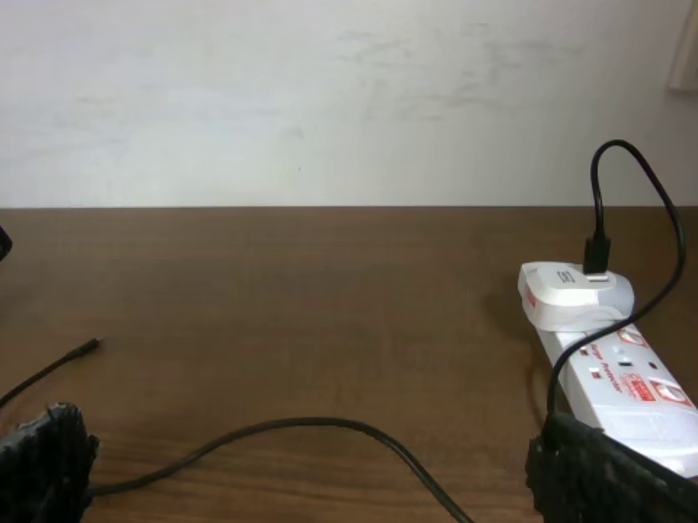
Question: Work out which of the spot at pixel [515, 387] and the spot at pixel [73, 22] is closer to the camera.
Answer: the spot at pixel [515, 387]

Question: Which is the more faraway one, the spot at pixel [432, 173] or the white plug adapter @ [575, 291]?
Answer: the spot at pixel [432, 173]

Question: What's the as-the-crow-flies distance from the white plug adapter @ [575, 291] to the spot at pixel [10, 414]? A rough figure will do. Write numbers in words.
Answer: sixteen inches

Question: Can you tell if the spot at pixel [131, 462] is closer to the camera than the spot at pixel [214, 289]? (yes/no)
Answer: yes

